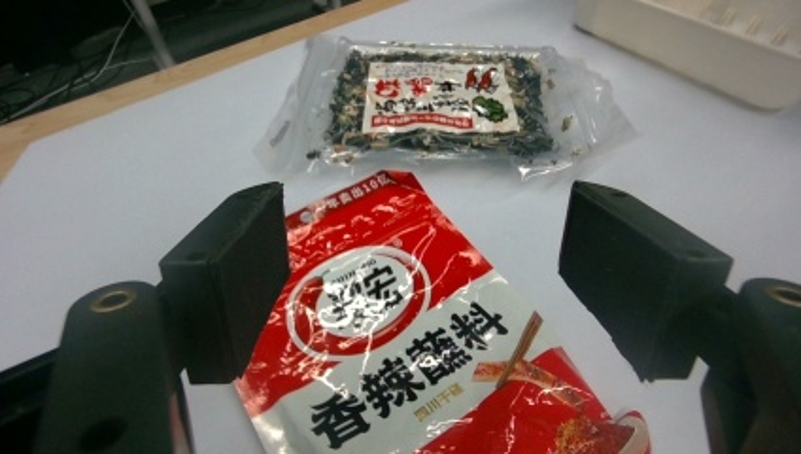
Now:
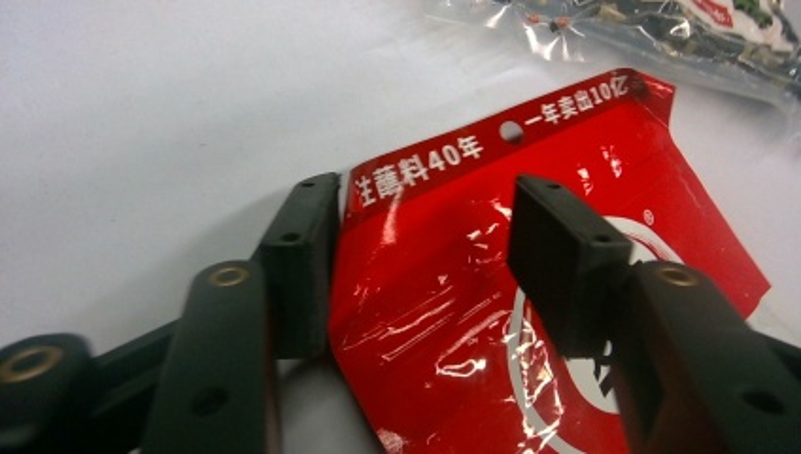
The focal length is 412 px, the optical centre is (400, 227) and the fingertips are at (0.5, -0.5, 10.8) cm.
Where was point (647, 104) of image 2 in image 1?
[404, 184]
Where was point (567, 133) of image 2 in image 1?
[344, 210]
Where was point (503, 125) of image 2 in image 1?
[302, 214]
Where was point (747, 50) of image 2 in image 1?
[474, 139]
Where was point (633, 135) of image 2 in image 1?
[393, 202]
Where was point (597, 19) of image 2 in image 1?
[372, 150]
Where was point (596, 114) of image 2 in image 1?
[367, 196]
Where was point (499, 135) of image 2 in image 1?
[299, 218]
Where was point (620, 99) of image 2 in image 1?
[385, 185]
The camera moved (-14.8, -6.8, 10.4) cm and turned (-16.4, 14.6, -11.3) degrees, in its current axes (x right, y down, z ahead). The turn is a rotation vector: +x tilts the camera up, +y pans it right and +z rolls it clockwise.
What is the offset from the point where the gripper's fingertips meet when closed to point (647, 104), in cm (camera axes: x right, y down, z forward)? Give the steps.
In image 1: (404, 184)
Lens distortion: small
Without the rotation = (404, 184) rotated by (16.4, -14.6, 11.3) degrees = (315, 45)
Parallax in x = 315 - 647 = -332 px
Pixels from centre = 315 - 400 = -85 px
Depth = (focal length · move right - pixels from centre · move ahead) / parallax = (412 · (-14.8) - (-85) · 10.4) / (-332) = (-6097.6 - (-884)) / (-332) = -5213.6 / (-332) = 15.7 cm
Right of the camera = (x - centre x) · depth / focal length = (647 - 400) · 15.7 / 412 = 9.4 cm
Down from the camera = (y - centre y) · depth / focal length = (104 - 227) · 15.7 / 412 = -4.7 cm
Offset = (right, down, depth) - fingertips = (9.4, -4.7, 15.7) - (0.5, -0.5, 10.8) = (8.9, -4.2, 4.9) cm
Between the fingers? no
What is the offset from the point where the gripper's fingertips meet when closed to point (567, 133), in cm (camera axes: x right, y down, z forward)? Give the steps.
In image 1: (344, 210)
Lens distortion: small
Without the rotation = (344, 210) rotated by (16.4, -14.6, 11.3) degrees = (241, 57)
Parallax in x = 241 - 567 = -326 px
Pixels from centre = 241 - 400 = -159 px
Depth = (focal length · move right - pixels from centre · move ahead) / parallax = (412 · (-14.8) - (-159) · 10.4) / (-326) = (-6097.6 - (-1653.6)) / (-326) = -4444 / (-326) = 13.6 cm
Right of the camera = (x - centre x) · depth / focal length = (567 - 400) · 13.6 / 412 = 5.5 cm
Down from the camera = (y - centre y) · depth / focal length = (133 - 227) · 13.6 / 412 = -3.1 cm
Offset = (right, down, depth) - fingertips = (5.5, -3.1, 13.6) - (0.5, -0.5, 10.8) = (5.0, -2.6, 2.8) cm
Between the fingers? no
